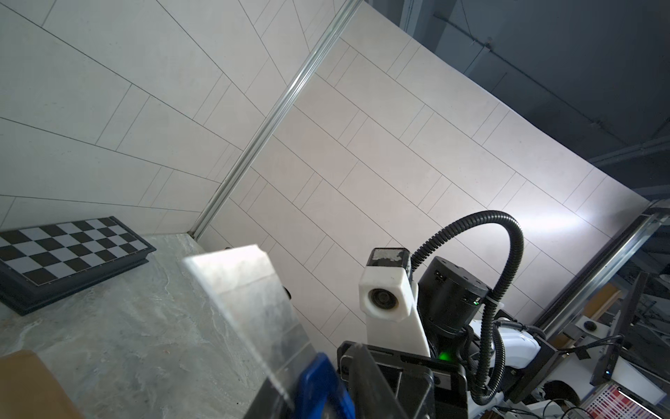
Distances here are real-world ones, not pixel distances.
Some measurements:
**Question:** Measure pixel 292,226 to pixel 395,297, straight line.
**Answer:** 680mm

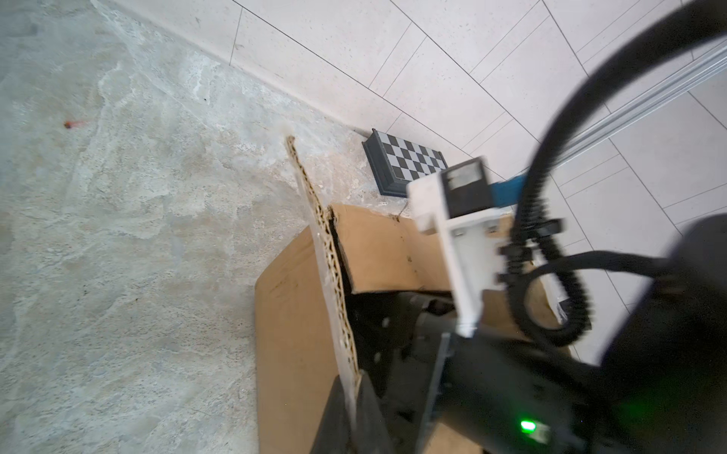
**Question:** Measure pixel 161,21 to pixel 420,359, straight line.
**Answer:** 542mm

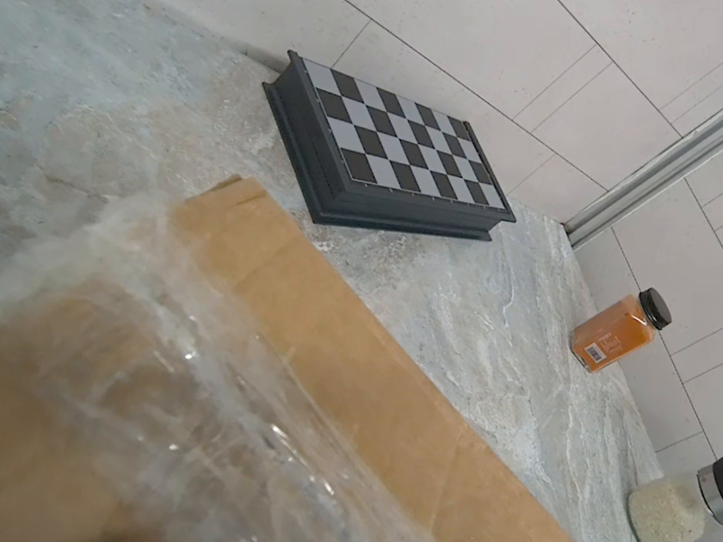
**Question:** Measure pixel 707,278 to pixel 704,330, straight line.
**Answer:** 66mm

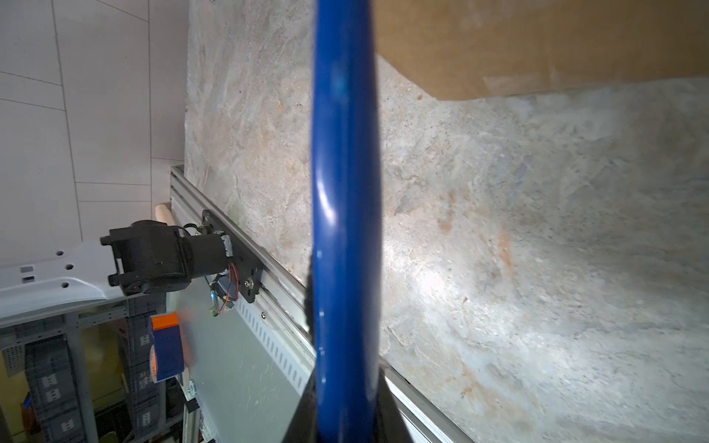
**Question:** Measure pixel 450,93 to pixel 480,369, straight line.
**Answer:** 187mm

